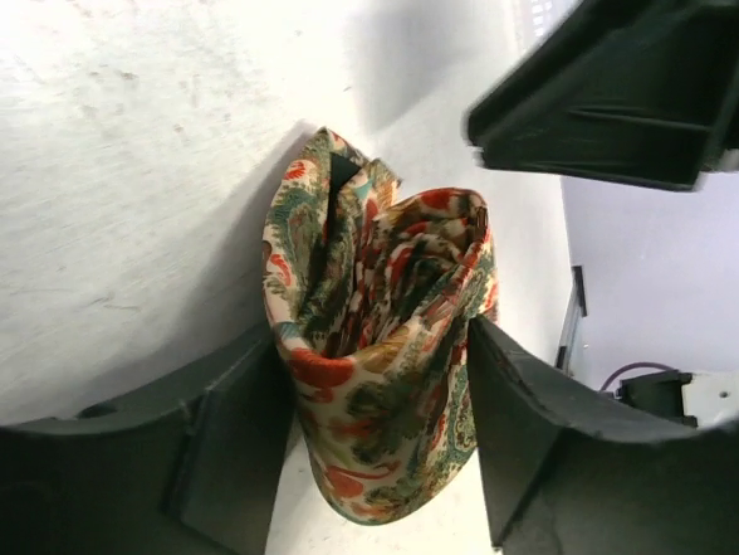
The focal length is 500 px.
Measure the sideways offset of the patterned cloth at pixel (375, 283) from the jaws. Left by 0.003 metres
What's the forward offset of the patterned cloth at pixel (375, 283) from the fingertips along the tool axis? About 0.015 metres
